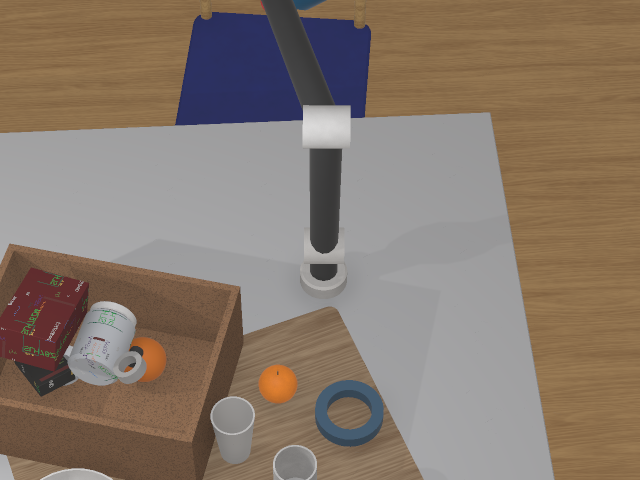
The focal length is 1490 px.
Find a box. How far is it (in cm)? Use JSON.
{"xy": [42, 318], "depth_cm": 236.9}
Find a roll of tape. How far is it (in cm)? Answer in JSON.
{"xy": [349, 434], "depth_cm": 246.2}
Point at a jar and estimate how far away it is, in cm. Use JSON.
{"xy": [102, 342], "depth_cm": 242.5}
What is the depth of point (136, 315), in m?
2.580
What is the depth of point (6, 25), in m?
4.320
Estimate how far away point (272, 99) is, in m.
3.534
